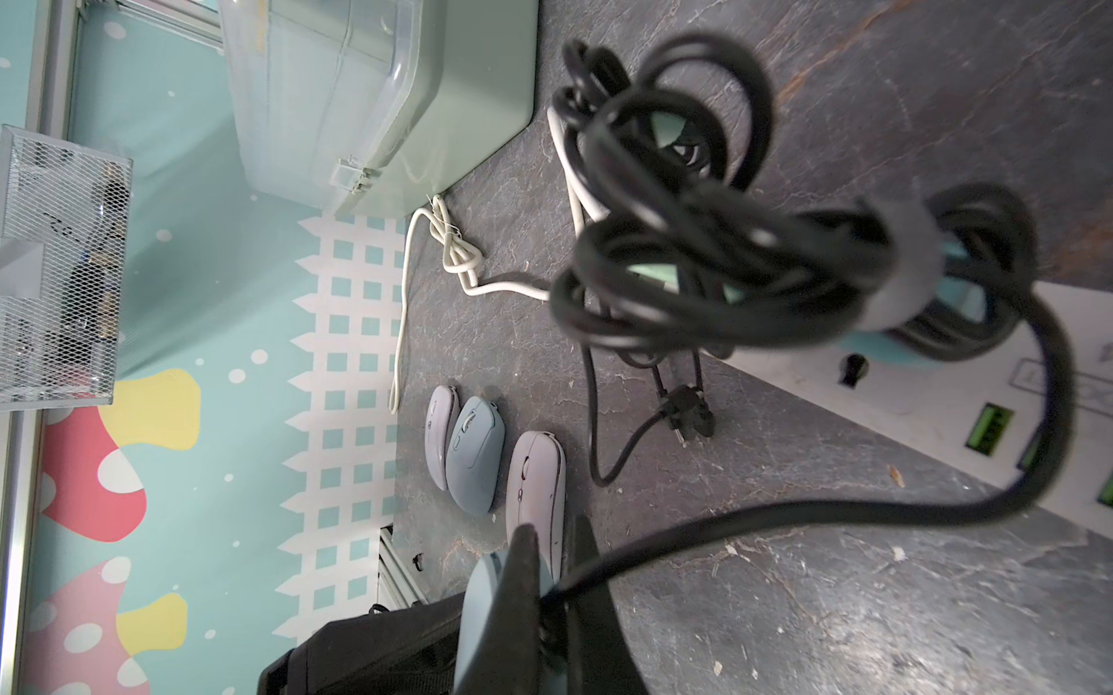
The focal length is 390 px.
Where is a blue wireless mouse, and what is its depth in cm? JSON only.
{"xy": [477, 440], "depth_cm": 35.1}
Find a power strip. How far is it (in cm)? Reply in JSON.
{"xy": [960, 411], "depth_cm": 10.7}
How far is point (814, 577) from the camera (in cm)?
15.9
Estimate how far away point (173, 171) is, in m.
0.55
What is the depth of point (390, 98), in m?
0.29
